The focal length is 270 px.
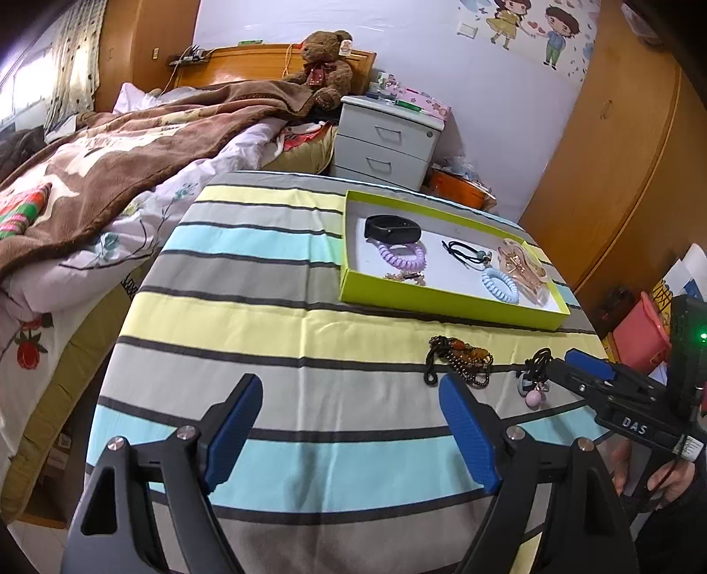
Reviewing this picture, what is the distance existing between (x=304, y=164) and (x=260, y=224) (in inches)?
28.83

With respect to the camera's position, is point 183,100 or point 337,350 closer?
point 337,350

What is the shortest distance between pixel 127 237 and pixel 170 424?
37.0cm

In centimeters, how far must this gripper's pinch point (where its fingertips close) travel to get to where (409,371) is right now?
8.2

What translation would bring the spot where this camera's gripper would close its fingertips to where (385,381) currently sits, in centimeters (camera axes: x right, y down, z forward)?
(2.5, 2.0, 5.6)

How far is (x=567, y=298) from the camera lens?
1.094 feet

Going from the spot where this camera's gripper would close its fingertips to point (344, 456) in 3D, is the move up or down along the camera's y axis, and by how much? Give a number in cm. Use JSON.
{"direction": "down", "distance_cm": 5.7}

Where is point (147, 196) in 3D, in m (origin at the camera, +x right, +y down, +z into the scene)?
(-0.369, -0.197, 0.367)

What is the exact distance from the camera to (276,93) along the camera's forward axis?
811 mm

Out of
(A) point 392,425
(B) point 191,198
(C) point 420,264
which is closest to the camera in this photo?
(A) point 392,425

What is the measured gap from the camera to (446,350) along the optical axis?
0.205 m

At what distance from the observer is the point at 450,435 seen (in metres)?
0.166

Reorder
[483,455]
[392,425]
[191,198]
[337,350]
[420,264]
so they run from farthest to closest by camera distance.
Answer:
[191,198]
[420,264]
[337,350]
[392,425]
[483,455]

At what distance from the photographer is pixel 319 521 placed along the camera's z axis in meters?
0.115

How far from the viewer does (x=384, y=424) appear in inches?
6.47

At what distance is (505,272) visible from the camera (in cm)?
30.9

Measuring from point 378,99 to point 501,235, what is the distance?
1.003 metres

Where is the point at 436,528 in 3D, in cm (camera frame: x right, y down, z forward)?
(5.4, 13.9, 11.9)

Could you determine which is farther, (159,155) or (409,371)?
(159,155)

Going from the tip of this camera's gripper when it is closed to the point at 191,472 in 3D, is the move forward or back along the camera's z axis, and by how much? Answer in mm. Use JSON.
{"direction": "back", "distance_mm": 77}

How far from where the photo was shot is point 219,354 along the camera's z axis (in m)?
0.171

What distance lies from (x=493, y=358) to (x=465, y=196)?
1.169 meters

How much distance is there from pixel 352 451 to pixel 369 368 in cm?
6.2

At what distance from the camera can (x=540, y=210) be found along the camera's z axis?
3.405ft

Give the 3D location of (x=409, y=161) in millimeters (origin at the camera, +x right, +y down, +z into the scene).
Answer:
(234, -551, 934)

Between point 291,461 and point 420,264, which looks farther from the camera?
point 420,264

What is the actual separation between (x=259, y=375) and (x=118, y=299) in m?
0.425
